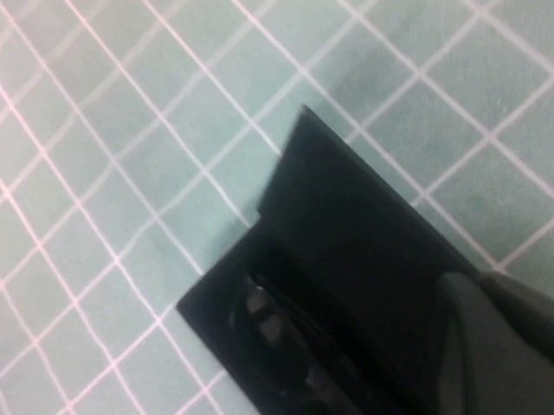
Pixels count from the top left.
Q: Checking: how far is the spot at [514, 58] from my camera right now? No need to be exact.
A: 25 centimetres
Q: depth of the spot at [548, 150]
No need to be exact.
A: 24 centimetres
Q: how far away is the spot at [402, 93] from the camera in this shot
No need to be exact.
A: 27 centimetres
